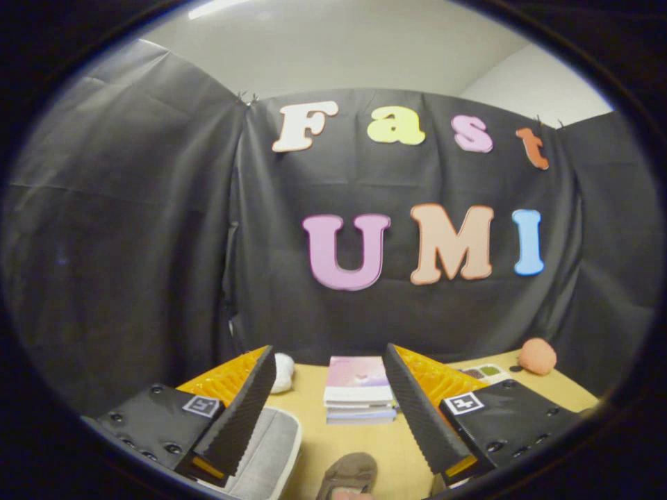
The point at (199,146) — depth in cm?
66.2 centimeters
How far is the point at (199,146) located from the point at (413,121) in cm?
89.0 centimeters
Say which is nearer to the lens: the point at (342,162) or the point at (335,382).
the point at (335,382)
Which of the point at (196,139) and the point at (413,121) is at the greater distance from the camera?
the point at (413,121)
